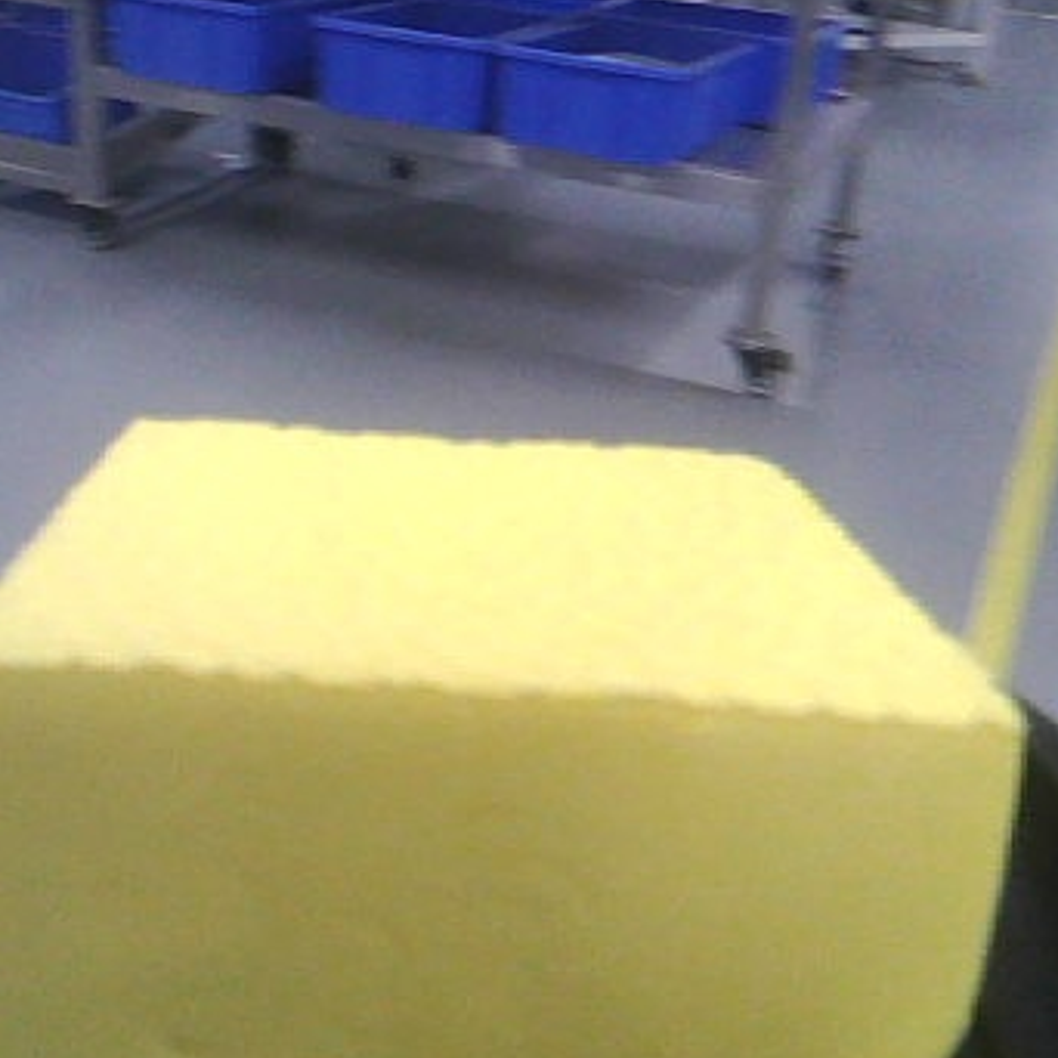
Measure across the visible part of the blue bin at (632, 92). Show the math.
Physical size ≈ 42.3 cm
Opposite edges: (500, 76), (734, 105)
Apparent size = √((734 - 500)² + (105 - 76)²) = 236 px
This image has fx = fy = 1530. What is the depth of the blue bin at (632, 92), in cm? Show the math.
Depth = focal length × physical size / apparent size = 1530 × 42.3 / 236 = 274.2 cm
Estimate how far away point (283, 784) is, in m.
0.08
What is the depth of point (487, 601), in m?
0.08
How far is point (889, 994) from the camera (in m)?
0.08
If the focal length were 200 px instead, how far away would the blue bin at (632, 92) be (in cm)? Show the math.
Depth = focal length × physical size / apparent size = 200 × 42.3 / 236 = 35.8 cm
